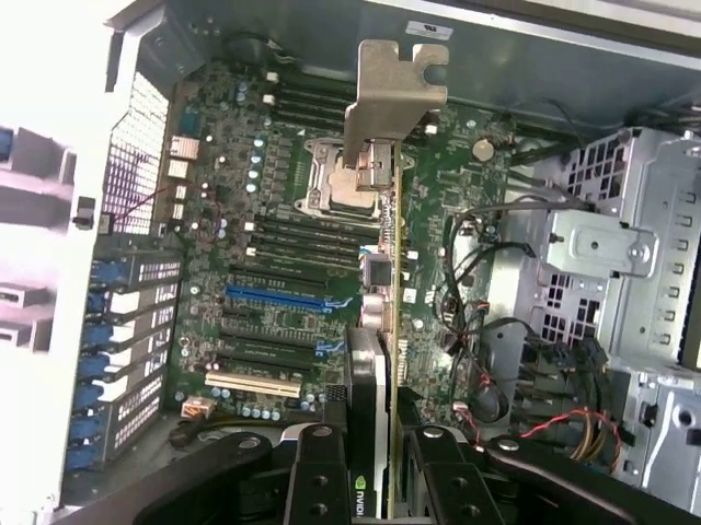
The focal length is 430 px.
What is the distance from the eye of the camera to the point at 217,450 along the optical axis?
94mm

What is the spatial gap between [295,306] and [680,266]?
0.321 metres

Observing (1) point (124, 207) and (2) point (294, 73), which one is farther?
(2) point (294, 73)

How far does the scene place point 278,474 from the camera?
0.094 metres

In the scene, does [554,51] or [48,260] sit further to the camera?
[48,260]

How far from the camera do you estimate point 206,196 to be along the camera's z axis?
389mm

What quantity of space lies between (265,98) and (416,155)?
0.145 metres

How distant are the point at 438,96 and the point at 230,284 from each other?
0.319m

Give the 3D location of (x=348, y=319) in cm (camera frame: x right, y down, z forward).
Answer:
(-0.1, 4.9, 40.2)

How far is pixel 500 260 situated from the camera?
0.416m

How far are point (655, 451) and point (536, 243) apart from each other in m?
0.193

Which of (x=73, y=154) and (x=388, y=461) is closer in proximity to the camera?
(x=388, y=461)

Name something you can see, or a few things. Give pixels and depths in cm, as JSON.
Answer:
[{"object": "gpu", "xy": [375, 362], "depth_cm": 13.2}, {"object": "processor socket", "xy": [341, 186], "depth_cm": 39.2}]

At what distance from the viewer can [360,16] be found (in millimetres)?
286

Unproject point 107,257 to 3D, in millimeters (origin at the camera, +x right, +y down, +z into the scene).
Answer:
(-159, -7, 282)

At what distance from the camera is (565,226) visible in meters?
0.329

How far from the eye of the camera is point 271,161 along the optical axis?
394 millimetres

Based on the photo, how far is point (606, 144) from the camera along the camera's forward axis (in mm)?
367
